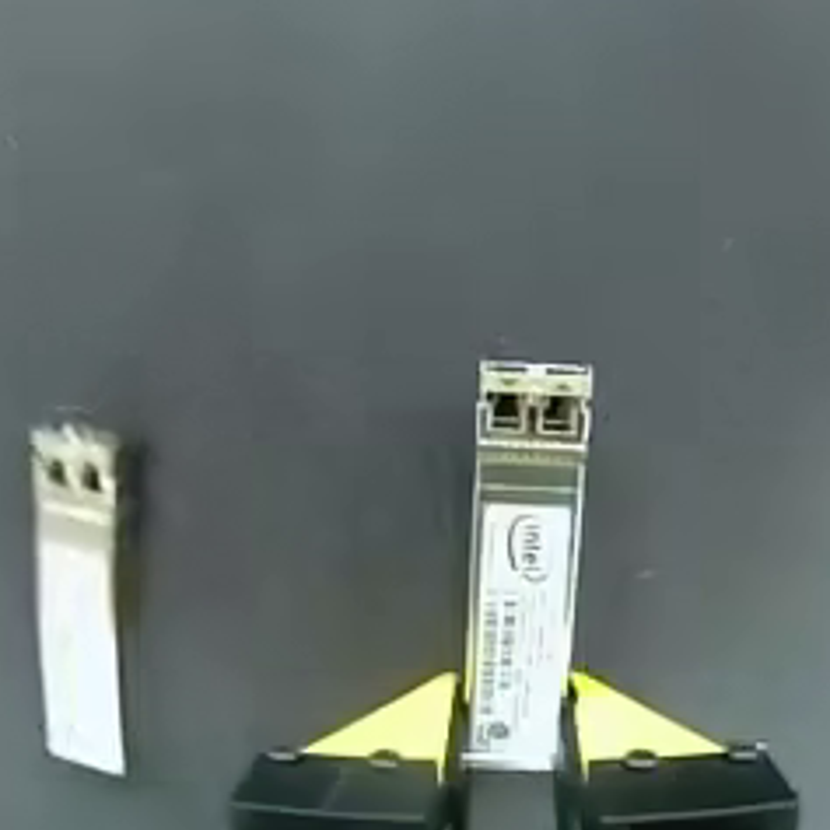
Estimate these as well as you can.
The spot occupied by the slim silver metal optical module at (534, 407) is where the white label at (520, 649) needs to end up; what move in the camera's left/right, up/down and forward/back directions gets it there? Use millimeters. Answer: 2 millimeters to the right, 34 millimeters up, 2 millimeters back
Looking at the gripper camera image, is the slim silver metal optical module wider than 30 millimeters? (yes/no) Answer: no
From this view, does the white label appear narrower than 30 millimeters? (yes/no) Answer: yes
